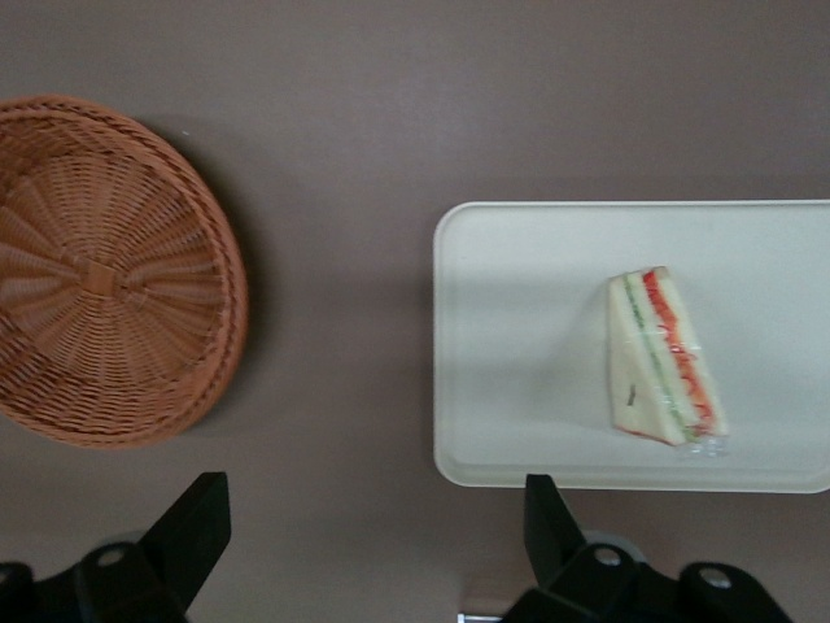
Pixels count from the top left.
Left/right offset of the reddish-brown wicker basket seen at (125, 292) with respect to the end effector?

248 mm left to line up with the reddish-brown wicker basket seen at (125, 292).

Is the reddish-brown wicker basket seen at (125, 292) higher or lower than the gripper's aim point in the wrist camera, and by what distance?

You need 27 mm up.

